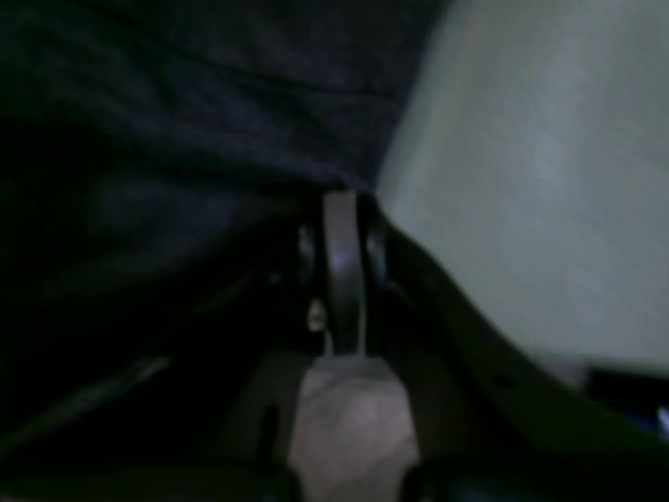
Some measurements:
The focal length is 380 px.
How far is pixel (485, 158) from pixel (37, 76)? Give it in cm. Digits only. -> 13
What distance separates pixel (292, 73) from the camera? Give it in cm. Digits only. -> 11
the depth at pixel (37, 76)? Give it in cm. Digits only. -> 11
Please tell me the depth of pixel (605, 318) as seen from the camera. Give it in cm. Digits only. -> 12
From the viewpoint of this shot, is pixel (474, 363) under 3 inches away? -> yes
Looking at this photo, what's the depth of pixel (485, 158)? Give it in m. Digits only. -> 0.11
